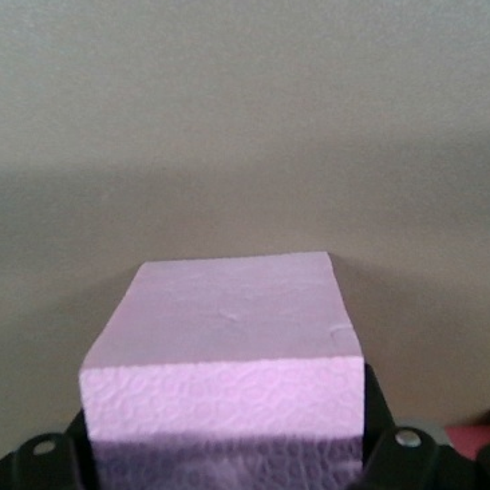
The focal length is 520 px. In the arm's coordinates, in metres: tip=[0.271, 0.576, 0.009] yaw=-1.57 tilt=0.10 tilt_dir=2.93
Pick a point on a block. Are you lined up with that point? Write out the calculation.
Block: pixel (224, 383)
Going straight down, the gripper lands at: (242, 383)
Offset right in the picture ≈ 0.001 m
Offset up in the picture ≈ 0.030 m
Picture right, in the arm's axes = (cos(yaw), sin(yaw)) = (cos(-1.57), sin(-1.57)) = (0.001, -1.000)
Picture up, in the arm's axes = (-sin(yaw), cos(yaw)) = (1.000, 0.001)
Move = offset right · picture right + offset up · picture up = 0.001 · (0.001, -1.000) + 0.030 · (1.000, 0.001) = (0.030, -0.001) m
Goal = tip + move = (0.271, 0.576) + (0.030, -0.001) = (0.301, 0.575) m
Distance to move = √(0.030² + (-0.001)²) = 0.030 m
Lined up (within 0.02 m)? 0.030 ≥ 0.02, so no
